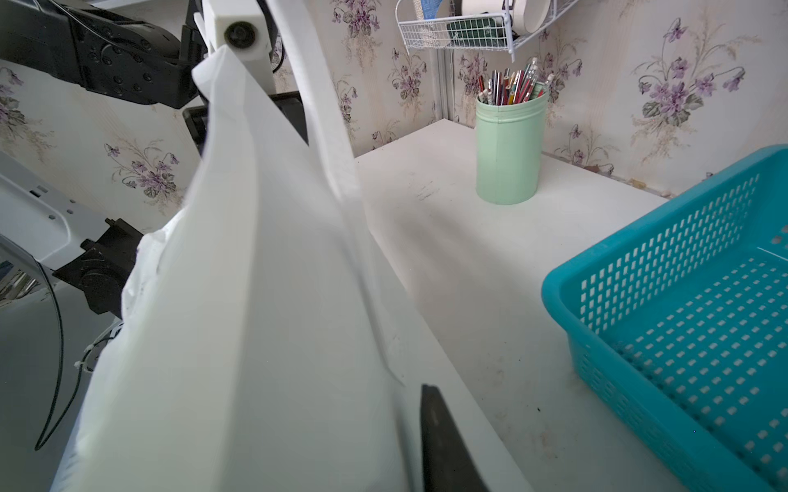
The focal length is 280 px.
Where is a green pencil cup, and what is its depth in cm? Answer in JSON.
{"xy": [510, 127], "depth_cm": 40.0}
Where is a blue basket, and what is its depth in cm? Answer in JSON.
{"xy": [669, 303], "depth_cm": 30.0}
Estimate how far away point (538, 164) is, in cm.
45.5
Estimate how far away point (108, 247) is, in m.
0.352
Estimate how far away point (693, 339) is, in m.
0.271
